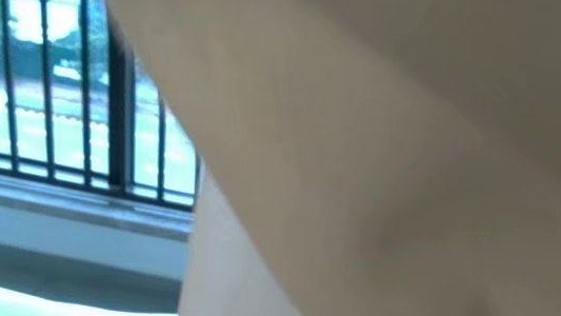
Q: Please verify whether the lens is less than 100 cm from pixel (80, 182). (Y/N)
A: N
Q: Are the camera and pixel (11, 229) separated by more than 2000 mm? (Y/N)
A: Y
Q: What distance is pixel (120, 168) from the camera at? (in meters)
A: About 2.387 m
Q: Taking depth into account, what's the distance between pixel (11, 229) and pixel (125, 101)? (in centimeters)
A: About 60.6 cm
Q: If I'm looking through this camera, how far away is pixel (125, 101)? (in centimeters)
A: About 227.5 cm
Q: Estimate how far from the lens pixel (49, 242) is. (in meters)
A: About 2.411 m
